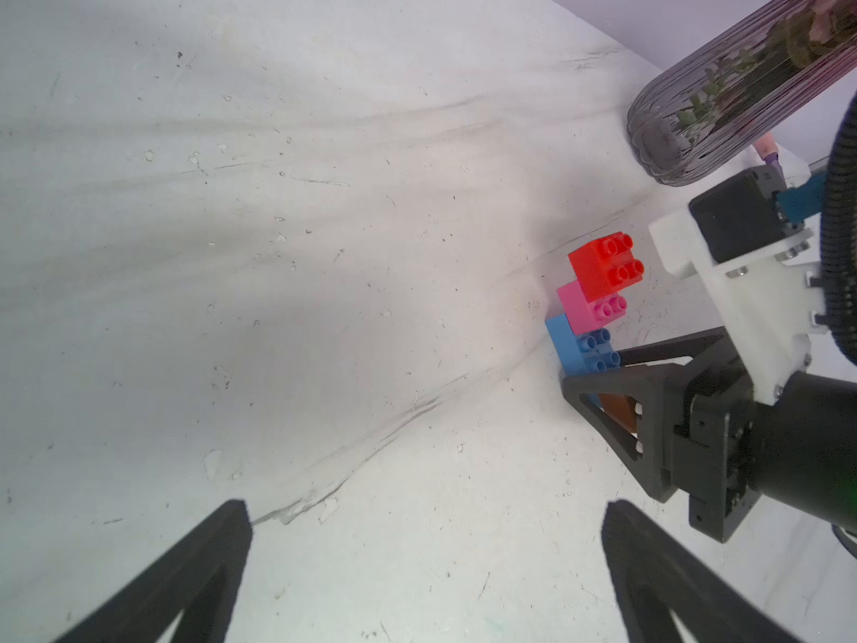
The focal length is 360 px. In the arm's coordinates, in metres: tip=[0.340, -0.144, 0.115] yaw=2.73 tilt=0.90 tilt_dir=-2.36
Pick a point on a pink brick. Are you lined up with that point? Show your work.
Pink brick: at (591, 315)
Going straight down, the gripper lands at: (349, 490)
Gap right in the picture ≈ 0.136 m
Gap up in the picture ≈ 0.092 m
Picture right, in the arm's axes = (cos(yaw), sin(yaw)) = (cos(2.73), sin(2.73)) = (-0.916, 0.400)
Picture up, in the arm's axes = (-sin(yaw), cos(yaw)) = (-0.400, -0.916)
Move = gap right × picture right + gap up × picture up = 0.136 × (-0.916, 0.400) + 0.092 × (-0.400, -0.916) = (-0.161, -0.030) m
Goal = tip + move = (0.340, -0.144) + (-0.161, -0.030) = (0.179, -0.174) m
Distance to move = √((-0.161)² + (-0.030)²) = 0.164 m
Lined up (within 0.02 m)? 0.164 ≥ 0.02, so no
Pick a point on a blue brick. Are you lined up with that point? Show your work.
Blue brick: at (587, 353)
Going straight down, the gripper lands at: (349, 490)
Gap right in the picture ≈ 0.149 m
Gap up in the picture ≈ 0.075 m
Picture right, in the arm's axes = (cos(yaw), sin(yaw)) = (cos(2.73), sin(2.73)) = (-0.916, 0.400)
Picture up, in the arm's axes = (-sin(yaw), cos(yaw)) = (-0.400, -0.916)
Move = gap right × picture right + gap up × picture up = 0.149 × (-0.916, 0.400) + 0.075 × (-0.400, -0.916) = (-0.166, -0.009) m
Goal = tip + move = (0.340, -0.144) + (-0.166, -0.009) = (0.174, -0.153) m
Distance to move = √((-0.166)² + (-0.009)²) = 0.166 m
Lined up (within 0.02 m)? 0.166 ≥ 0.02, so no
